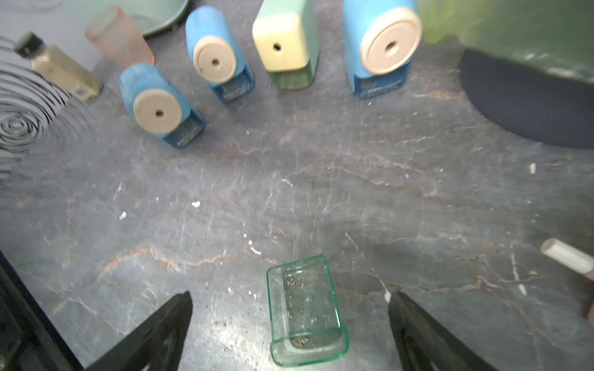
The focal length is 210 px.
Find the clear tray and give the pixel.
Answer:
(305, 316)

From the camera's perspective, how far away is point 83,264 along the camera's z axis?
268 millimetres

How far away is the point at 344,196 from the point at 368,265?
6.0cm

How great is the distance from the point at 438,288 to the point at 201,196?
248mm

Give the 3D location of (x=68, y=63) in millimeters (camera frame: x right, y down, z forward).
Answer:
(-412, -210, 383)

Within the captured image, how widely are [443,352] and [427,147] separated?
174mm

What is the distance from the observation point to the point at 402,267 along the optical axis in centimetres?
16.7

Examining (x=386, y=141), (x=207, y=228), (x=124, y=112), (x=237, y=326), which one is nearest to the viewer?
(x=237, y=326)

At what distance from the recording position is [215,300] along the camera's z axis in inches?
7.92

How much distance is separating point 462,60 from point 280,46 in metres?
0.19

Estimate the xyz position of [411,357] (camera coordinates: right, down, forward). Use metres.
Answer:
(0.048, 0.064, 0.083)

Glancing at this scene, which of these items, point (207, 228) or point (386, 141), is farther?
point (207, 228)

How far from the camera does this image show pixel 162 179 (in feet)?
0.93

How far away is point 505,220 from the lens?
6.27 inches

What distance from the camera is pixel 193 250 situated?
0.23 metres

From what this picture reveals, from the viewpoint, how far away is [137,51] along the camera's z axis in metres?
0.38

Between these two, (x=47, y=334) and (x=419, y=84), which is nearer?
(x=419, y=84)

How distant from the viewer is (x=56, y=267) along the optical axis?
11.00 inches
